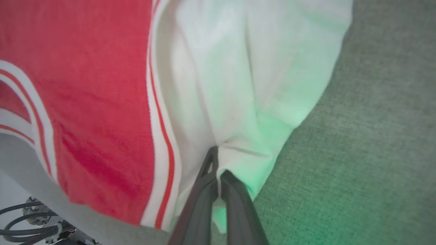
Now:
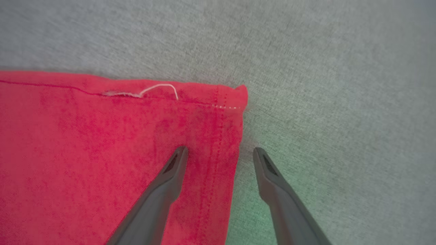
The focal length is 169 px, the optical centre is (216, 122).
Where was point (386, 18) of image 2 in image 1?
out of view
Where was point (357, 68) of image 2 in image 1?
out of view
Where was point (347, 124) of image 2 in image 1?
out of view
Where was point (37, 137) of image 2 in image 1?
out of view
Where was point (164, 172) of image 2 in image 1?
on the gripper
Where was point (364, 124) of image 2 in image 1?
out of view
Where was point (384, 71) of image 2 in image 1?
out of view
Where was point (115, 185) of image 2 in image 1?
out of view
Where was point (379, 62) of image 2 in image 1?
out of view
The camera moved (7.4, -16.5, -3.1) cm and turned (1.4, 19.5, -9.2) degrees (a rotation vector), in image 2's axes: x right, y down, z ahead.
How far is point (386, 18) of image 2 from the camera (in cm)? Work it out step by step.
In image 1: out of view, so can't triangulate
Depth ≈ 13.0 cm
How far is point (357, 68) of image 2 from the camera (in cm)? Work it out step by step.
In image 1: out of view, so can't triangulate
Depth ≈ 12.1 cm
